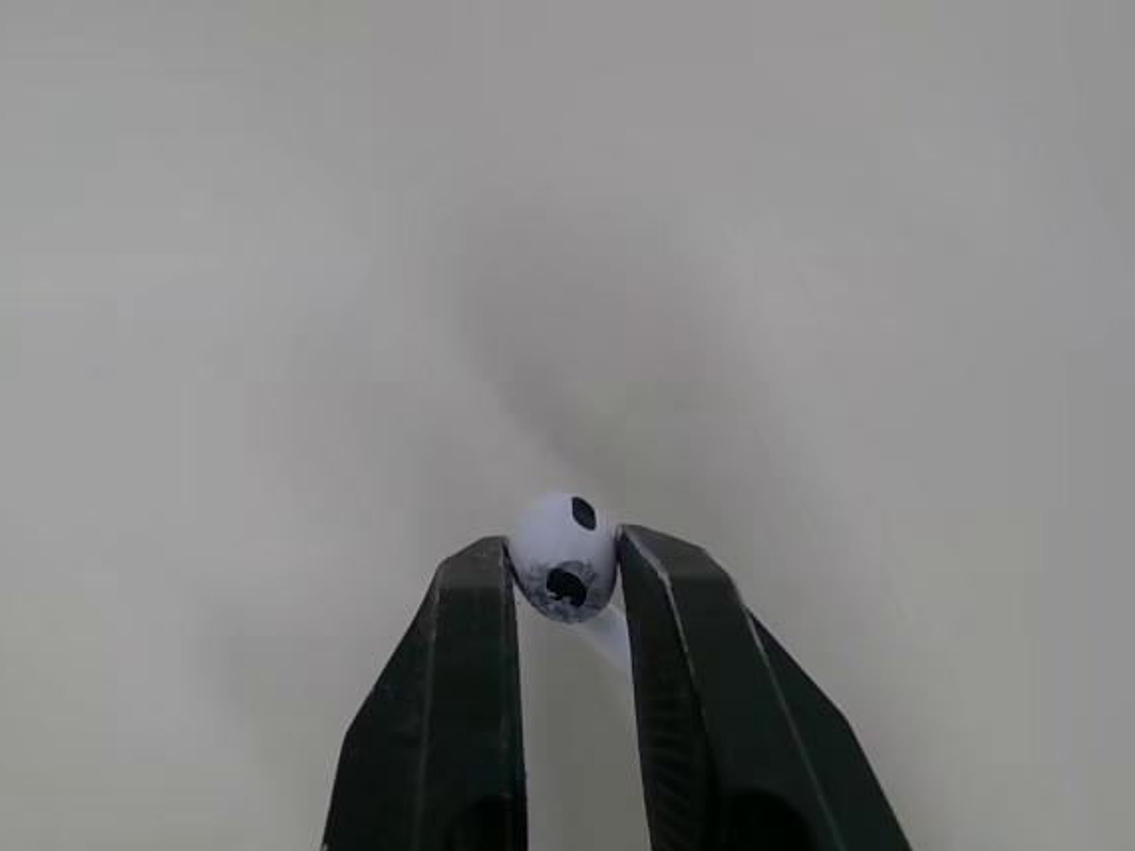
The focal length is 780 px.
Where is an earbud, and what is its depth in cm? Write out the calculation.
Location: (563, 541)
Edges: (561, 494), (561, 621)
Size in the image = 621 - 494 = 127 px
Physical size ≈ 1.6 cm
Distance from the camera = focal length * physical size / size in the image = 780 * 1.6 / 127 = 9.8 cm
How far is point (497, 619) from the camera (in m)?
0.072
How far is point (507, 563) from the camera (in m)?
0.087
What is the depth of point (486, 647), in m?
0.070
